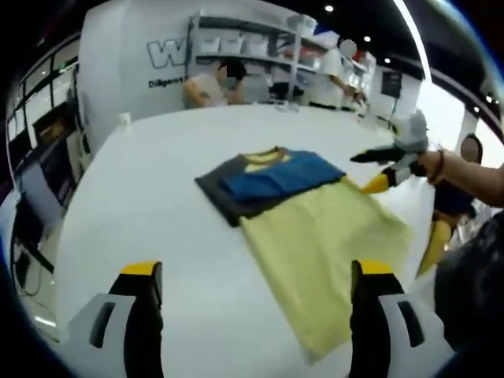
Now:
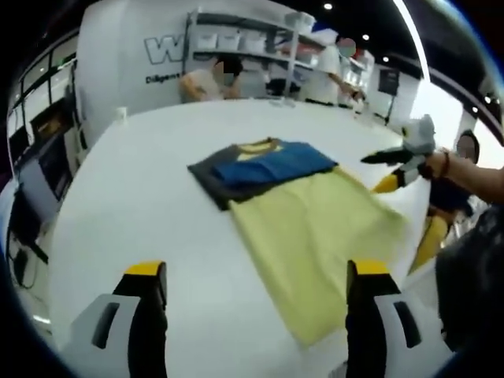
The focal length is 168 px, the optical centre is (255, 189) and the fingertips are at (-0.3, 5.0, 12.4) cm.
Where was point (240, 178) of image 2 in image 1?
[250, 192]
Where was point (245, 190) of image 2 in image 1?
[255, 205]
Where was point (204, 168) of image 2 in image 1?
[212, 180]
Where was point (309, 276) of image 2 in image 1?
[318, 290]
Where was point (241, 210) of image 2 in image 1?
[252, 226]
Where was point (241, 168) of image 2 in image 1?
[250, 180]
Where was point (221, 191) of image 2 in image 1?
[231, 207]
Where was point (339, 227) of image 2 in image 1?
[347, 240]
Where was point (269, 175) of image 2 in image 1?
[278, 187]
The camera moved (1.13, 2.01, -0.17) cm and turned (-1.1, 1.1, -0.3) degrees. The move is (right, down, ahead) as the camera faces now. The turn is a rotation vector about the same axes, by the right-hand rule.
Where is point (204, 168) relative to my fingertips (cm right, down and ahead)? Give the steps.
Match in image 1: (212, 180)
Lens distortion: small
With the camera's turn undone = (212, 180) rotated by (1.1, -1.1, 0.3) degrees = (209, 176)
Shift in y = 176 - 168 = 8 px, too small to triangulate
Depth by eye ≈ 35.0 cm
Right of the camera ≈ -11.1 cm
Down from the camera ≈ -4.6 cm
From the fingertips = (right, down, depth) - fingertips = (-11.1, -4.6, 35.0) - (-0.3, 5.0, 12.4) = (-10.8, -9.6, 22.6) cm
Between the fingers? no
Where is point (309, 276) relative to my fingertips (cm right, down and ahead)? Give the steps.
Match in image 1: (318, 290)
Lens distortion: too large to triangulate
Depth by eye ≈ 19.2 cm
Right of the camera ≈ 7.1 cm
Down from the camera ≈ 11.6 cm
From the fingertips = (right, down, depth) - fingertips = (7.1, 11.6, 19.2) - (-0.3, 5.0, 12.4) = (7.4, 6.6, 6.8) cm
Between the fingers? no
